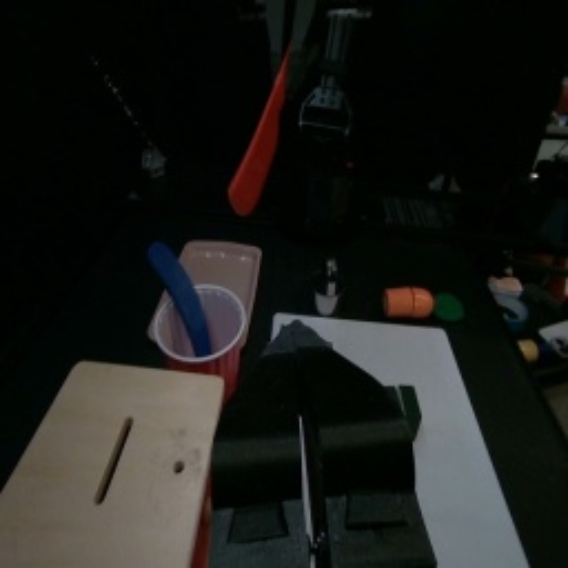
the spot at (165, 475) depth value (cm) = 26.3
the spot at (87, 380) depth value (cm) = 32.2
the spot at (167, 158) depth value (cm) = 90.2
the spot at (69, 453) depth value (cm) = 27.3
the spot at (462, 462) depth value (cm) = 40.7
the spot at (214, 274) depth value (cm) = 63.9
